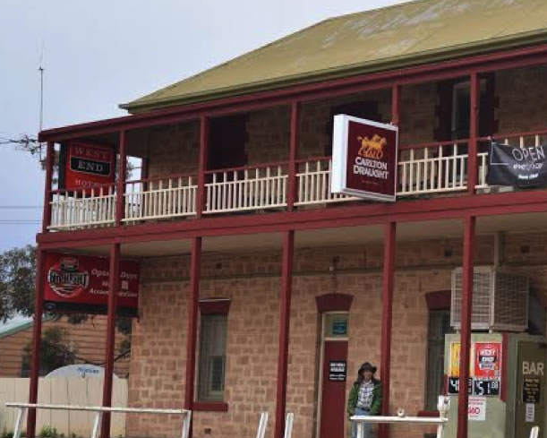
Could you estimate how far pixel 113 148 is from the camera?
2959cm

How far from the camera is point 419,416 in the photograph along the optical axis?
24.9 metres

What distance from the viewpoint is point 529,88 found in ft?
78.7

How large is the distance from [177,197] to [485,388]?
8676mm

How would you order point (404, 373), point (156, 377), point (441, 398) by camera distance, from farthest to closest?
point (156, 377), point (404, 373), point (441, 398)

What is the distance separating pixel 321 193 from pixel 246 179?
1.55 m

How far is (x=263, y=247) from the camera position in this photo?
27.7m

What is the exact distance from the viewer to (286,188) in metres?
25.1

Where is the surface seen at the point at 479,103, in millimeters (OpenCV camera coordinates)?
(3328, -1866, 23769)

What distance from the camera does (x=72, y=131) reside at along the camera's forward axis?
28.1 m

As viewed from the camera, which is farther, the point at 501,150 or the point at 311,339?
the point at 311,339

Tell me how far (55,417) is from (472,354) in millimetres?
11548

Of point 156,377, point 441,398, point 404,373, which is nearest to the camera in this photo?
point 441,398

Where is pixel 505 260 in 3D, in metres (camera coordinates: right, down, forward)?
(3.77, 0.67, 23.89)

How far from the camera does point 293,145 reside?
23.7 m

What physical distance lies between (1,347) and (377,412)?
30066 mm

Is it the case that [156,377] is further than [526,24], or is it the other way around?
[156,377]

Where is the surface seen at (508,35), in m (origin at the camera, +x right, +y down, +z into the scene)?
(3.59, -2.81, 22.53)

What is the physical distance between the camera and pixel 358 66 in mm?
24448

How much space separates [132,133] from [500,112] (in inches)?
329

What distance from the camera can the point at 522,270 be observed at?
23.7 meters

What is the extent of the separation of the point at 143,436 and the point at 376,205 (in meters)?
9.64
